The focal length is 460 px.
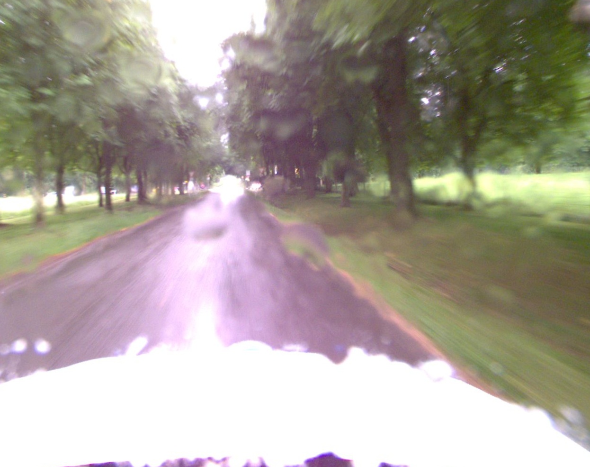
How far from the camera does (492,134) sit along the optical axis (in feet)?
78.2

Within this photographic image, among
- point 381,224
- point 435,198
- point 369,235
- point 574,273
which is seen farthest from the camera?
point 435,198

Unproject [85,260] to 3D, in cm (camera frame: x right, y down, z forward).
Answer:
(-437, 58, 908)

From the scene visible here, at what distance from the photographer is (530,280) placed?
819 centimetres

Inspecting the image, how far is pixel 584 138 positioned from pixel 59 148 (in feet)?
207

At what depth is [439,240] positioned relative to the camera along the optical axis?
1185 cm

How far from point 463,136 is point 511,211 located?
12.7 feet

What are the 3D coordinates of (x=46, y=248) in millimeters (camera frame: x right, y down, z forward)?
(-6066, 396, 10417)

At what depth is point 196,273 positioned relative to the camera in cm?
750

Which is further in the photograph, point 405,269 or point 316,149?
point 316,149

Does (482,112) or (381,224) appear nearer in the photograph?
(381,224)

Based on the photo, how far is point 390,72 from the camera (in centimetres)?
1623

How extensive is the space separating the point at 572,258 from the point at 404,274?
290cm

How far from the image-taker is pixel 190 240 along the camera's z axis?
38.7 feet

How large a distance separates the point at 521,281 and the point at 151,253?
680 cm

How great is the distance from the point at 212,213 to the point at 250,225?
278 inches

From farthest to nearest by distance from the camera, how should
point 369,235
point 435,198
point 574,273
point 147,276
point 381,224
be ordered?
point 435,198, point 381,224, point 369,235, point 574,273, point 147,276

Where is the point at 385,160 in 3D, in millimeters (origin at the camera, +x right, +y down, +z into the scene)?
(6407, -5488, 35569)

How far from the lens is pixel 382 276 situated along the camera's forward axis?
772cm

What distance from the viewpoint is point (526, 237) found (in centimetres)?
1170

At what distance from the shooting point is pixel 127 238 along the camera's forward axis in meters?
13.0

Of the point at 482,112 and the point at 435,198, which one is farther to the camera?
the point at 435,198

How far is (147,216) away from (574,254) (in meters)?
16.9
